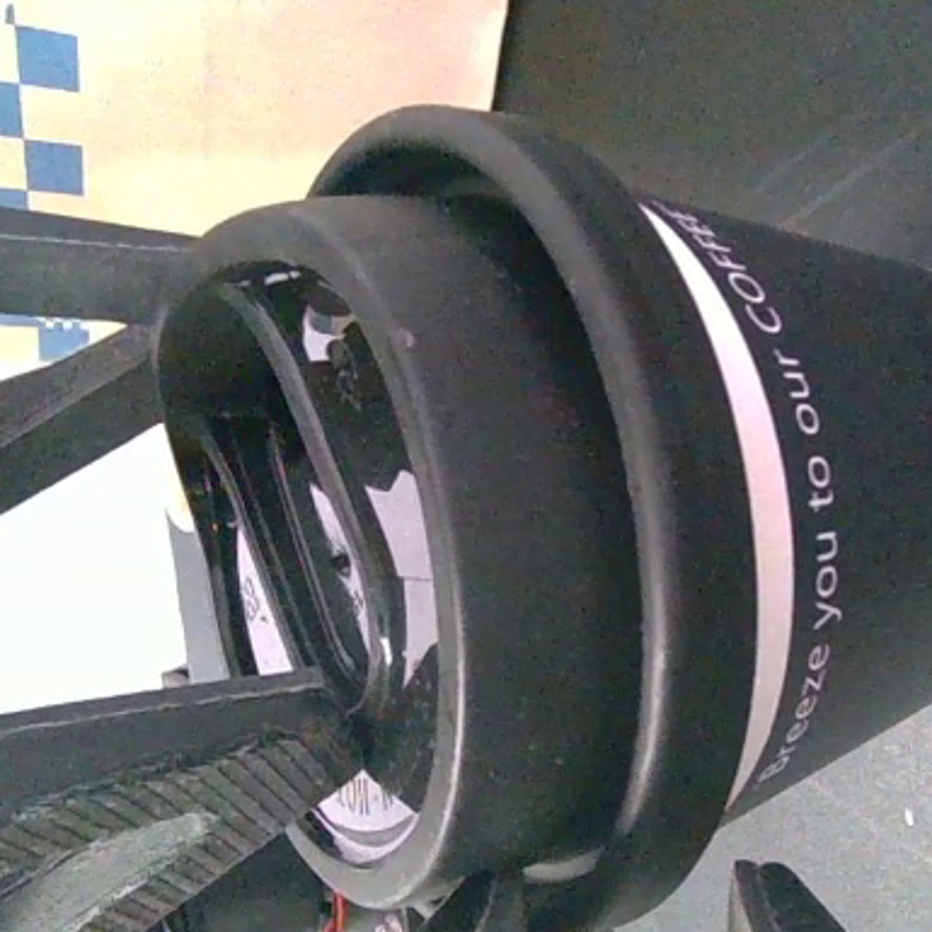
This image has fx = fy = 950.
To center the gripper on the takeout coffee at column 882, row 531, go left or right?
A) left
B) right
B)

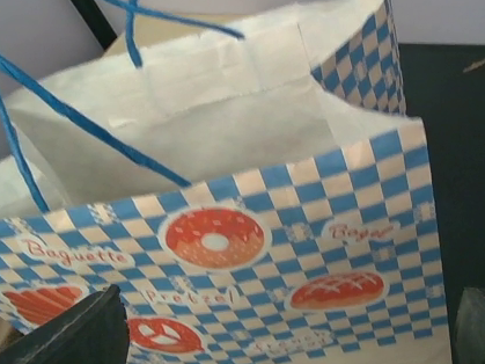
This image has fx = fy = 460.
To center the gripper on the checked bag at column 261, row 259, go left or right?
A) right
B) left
B)

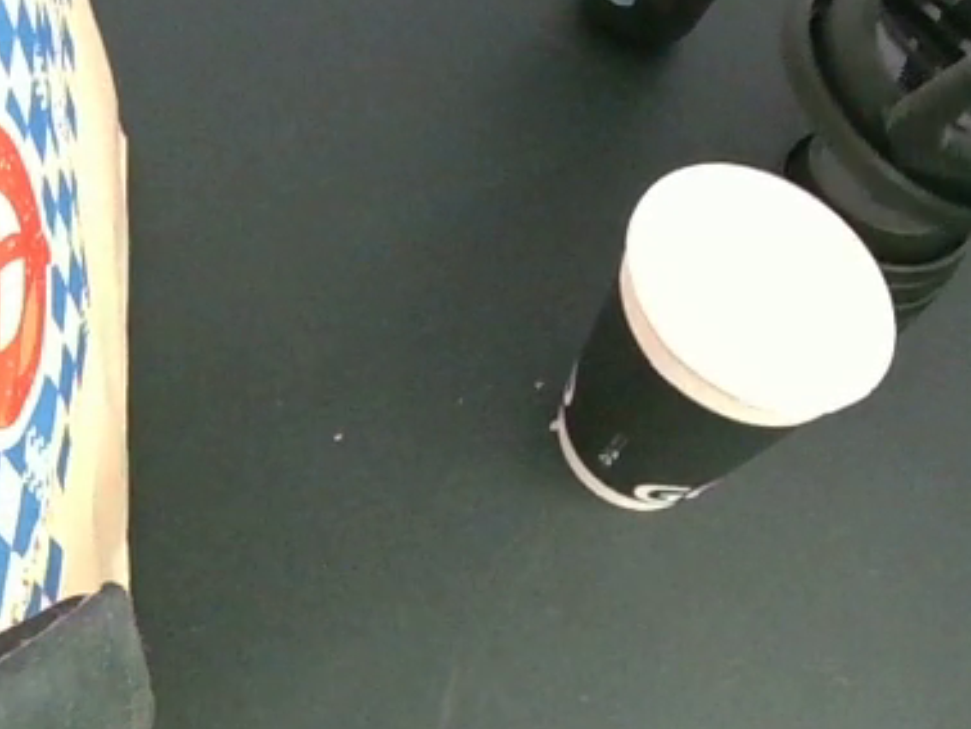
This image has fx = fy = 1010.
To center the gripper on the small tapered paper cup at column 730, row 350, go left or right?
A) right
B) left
A)

